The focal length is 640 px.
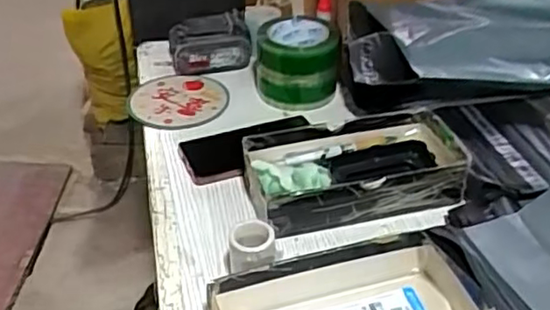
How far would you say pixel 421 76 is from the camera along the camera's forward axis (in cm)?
78.9

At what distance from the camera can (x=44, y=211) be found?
1.84 meters

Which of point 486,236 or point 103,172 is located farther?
point 103,172

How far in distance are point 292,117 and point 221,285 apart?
1.105ft

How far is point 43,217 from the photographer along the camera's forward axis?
5.930 feet

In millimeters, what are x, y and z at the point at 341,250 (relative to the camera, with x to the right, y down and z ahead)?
(60, 85, 574)

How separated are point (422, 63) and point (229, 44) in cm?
27.1

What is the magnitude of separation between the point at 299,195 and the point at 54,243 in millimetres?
1319

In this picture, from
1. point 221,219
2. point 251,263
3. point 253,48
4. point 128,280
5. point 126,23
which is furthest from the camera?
point 126,23

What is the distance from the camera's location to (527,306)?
573 mm

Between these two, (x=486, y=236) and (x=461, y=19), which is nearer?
(x=486, y=236)

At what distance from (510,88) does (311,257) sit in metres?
0.42

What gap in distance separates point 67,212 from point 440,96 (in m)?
1.34

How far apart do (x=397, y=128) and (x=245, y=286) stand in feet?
0.95

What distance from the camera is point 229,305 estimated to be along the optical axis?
1.819 ft

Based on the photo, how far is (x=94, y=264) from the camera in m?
1.73

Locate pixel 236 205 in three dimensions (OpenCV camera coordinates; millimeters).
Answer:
(-43, 55, 708)

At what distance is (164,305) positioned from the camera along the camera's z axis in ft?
1.93

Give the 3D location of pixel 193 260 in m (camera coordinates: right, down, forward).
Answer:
(-0.080, 0.103, 0.625)

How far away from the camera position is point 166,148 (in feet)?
2.58

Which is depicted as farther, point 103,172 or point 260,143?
point 103,172

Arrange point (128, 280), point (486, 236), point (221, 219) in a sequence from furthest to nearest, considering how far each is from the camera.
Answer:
point (128, 280) → point (221, 219) → point (486, 236)

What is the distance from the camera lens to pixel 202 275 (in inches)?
24.07
